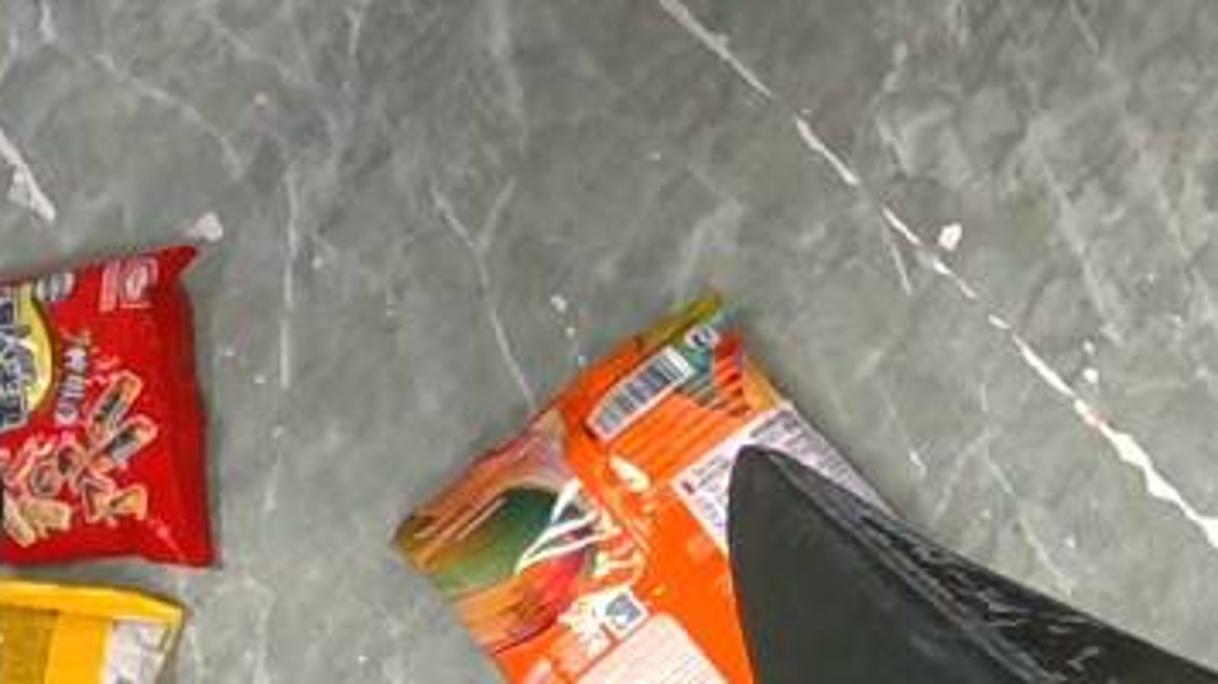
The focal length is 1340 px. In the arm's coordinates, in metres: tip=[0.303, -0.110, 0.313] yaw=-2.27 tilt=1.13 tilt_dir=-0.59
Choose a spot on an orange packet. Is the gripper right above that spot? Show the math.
Orange packet: pixel (576, 542)
Going straight down, the gripper lands at: (638, 589)
Offset right in the image: about -0.019 m
Offset up in the image: about 0.014 m
Image right, in the arm's axes = (cos(yaw), sin(yaw)) = (cos(-2.27), sin(-2.27)) = (-0.644, -0.765)
Image up, in the arm's axes = (-sin(yaw), cos(yaw)) = (0.765, -0.644)
Move = offset right * image right + offset up * image up = -0.019 * (-0.644, -0.765) + 0.014 * (0.765, -0.644) = (0.023, 0.006) m
Target = tip + move = (0.303, -0.110) + (0.023, 0.006) = (0.326, -0.104) m
Distance to move = sqrt(0.023^2 + 0.006^2) = 0.024 m
Lined up (within 0.02 m)? 0.024 >= 0.02, so no
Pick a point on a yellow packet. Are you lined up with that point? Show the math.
Yellow packet: pixel (76, 651)
Going straight down, the gripper lands at: (638, 589)
Offset right in the image: about -0.191 m
Offset up in the image: about -0.020 m
Image right, in the arm's axes = (cos(yaw), sin(yaw)) = (cos(-2.27), sin(-2.27)) = (-0.644, -0.765)
Image up, in the arm's axes = (-sin(yaw), cos(yaw)) = (0.765, -0.644)
Move = offset right * image right + offset up * image up = -0.191 * (-0.644, -0.765) + (-0.020) * (0.765, -0.644) = (0.108, 0.159) m
Target = tip + move = (0.303, -0.110) + (0.108, 0.159) = (0.411, 0.049) m
Distance to move = sqrt(0.108^2 + 0.159^2) = 0.192 m
Lined up (within 0.02 m)? 0.192 >= 0.02, so no
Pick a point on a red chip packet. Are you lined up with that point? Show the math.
Red chip packet: pixel (59, 367)
Going straight down, the gripper lands at: (638, 589)
Offset right in the image: about -0.198 m
Offset up in the image: about 0.077 m
Image right, in the arm's axes = (cos(yaw), sin(yaw)) = (cos(-2.27), sin(-2.27)) = (-0.644, -0.765)
Image up, in the arm's axes = (-sin(yaw), cos(yaw)) = (0.765, -0.644)
Move = offset right * image right + offset up * image up = -0.198 * (-0.644, -0.765) + 0.077 * (0.765, -0.644) = (0.186, 0.102) m
Target = tip + move = (0.303, -0.110) + (0.186, 0.102) = (0.489, -0.008) m
Distance to move = sqrt(0.186^2 + 0.102^2) = 0.212 m
Lined up (within 0.02 m)? 0.212 >= 0.02, so no
